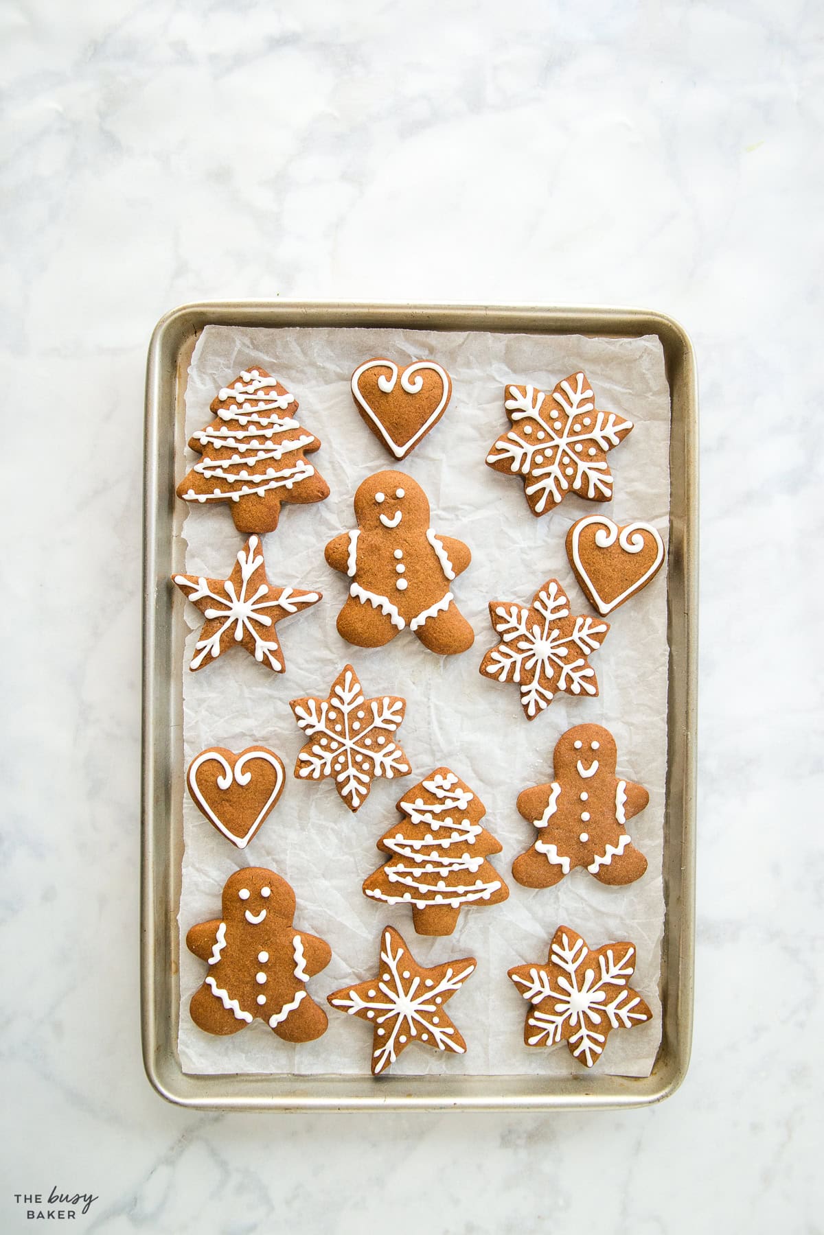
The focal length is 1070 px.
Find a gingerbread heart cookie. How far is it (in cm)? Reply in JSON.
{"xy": [236, 790], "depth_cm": 55.2}
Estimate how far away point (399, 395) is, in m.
0.55
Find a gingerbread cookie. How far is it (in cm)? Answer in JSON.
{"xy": [399, 569], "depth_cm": 55.2}
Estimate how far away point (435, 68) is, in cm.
58.8
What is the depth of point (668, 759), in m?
0.57
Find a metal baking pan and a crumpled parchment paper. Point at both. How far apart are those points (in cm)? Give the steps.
Metal baking pan: at (172, 745), depth ≈ 56.4 cm
Crumpled parchment paper: at (431, 691), depth ≈ 56.8 cm
Gap in the image plane ≈ 13.9 cm
Depth gap = 56.8 - 56.4 = 0.4 cm
Straight-line distance = √(gap in the image plane² + depth gap²) = √(13.9² + 0.4²) = 13.9 cm
